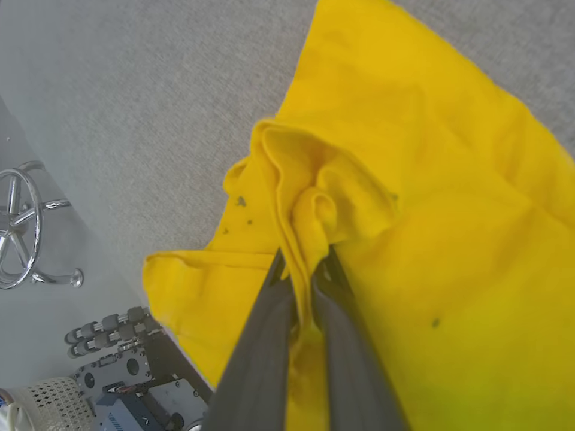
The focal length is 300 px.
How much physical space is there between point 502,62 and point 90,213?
23.2cm

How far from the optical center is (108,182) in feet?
0.60

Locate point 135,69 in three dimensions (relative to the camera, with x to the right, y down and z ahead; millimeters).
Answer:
(-85, -81, 164)

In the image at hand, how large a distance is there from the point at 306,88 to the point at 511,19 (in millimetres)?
71

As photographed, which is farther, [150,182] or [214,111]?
[150,182]

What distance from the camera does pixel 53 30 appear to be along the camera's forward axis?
0.20 m

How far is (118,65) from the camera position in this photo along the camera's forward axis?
17.1cm

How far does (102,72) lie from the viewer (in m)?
0.18

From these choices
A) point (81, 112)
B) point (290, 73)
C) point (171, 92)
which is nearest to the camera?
point (290, 73)

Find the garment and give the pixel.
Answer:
(449, 239)

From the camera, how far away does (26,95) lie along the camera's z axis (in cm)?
22.7

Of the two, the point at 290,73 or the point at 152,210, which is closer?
the point at 290,73

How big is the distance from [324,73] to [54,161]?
0.678 feet

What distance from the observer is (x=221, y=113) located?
0.454 feet

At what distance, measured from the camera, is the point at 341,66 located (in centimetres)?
10.9

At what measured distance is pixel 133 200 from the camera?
17.2cm

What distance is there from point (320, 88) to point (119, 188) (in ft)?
0.44

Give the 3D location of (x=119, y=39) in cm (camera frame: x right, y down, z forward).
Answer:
(-9.8, -10.3, 17.0)
